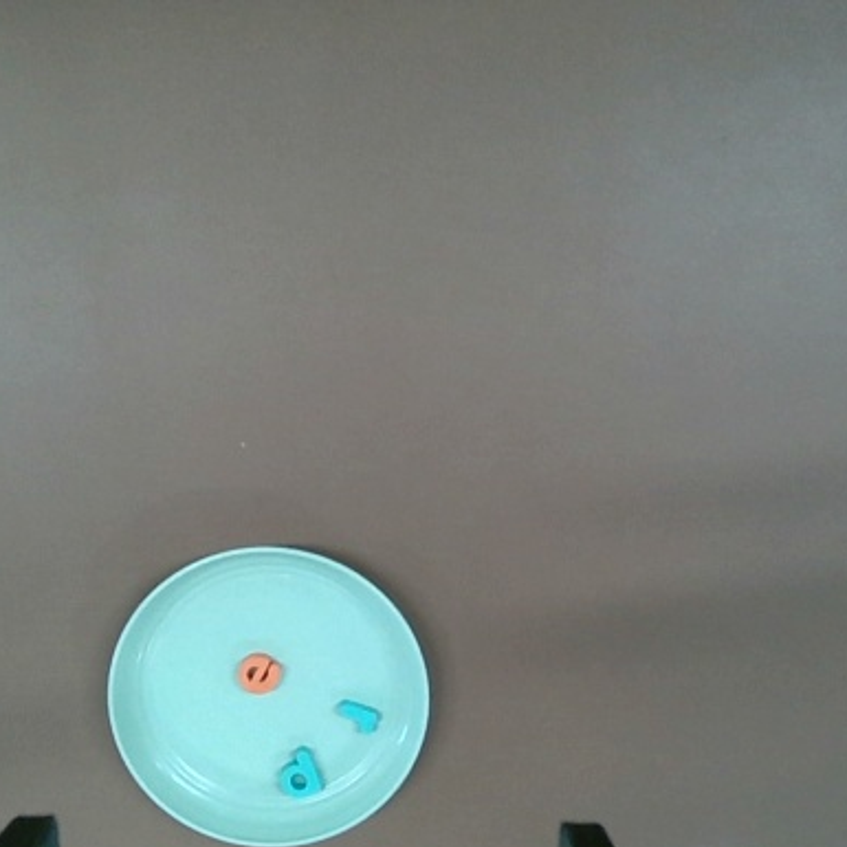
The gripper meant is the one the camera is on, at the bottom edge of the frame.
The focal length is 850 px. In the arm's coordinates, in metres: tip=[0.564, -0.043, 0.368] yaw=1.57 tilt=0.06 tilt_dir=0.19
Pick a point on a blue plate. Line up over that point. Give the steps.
Blue plate: at (251, 764)
Where the gripper would land: (342, 523)
Offset right in the picture ≈ -0.063 m
Offset up in the picture ≈ -0.159 m
Picture right, in the arm's axes = (cos(yaw), sin(yaw)) = (cos(1.57), sin(1.57)) = (0.001, 1.000)
Picture up, in the arm's axes = (-sin(yaw), cos(yaw)) = (-1.000, 0.001)
Move = offset right · picture right + offset up · picture up = -0.063 · (0.001, 1.000) + (-0.159) · (-1.000, 0.001) = (0.159, -0.063) m
Goal = tip + move = (0.564, -0.043) + (0.159, -0.063) = (0.723, -0.106) m
Distance to move = √(0.159² + (-0.063)²) = 0.171 m
Lined up already (within 0.02 m)? 0.171 ≥ 0.02, so no
